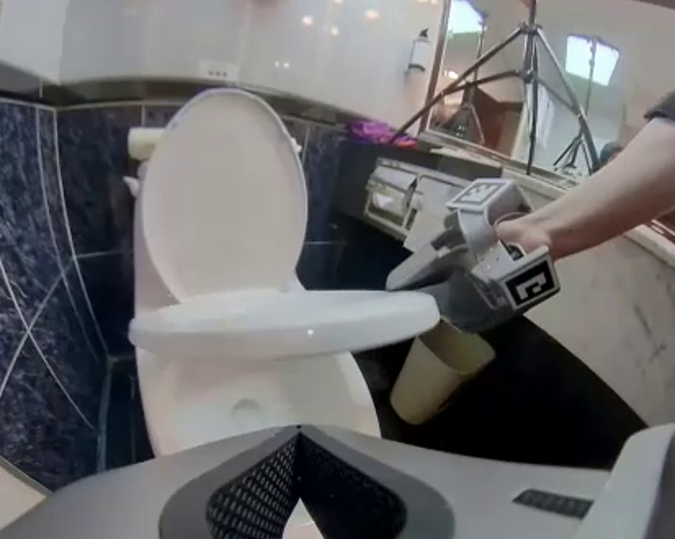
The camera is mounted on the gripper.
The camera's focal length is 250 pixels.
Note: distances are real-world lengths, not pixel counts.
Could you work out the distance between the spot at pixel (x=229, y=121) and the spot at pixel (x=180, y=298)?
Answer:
380 millimeters
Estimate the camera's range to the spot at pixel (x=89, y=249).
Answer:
495 millimeters
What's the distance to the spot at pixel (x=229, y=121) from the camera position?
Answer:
442 millimeters
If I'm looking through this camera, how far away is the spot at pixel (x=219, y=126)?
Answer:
432 millimeters
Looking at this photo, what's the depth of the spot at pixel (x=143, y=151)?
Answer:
440 millimeters
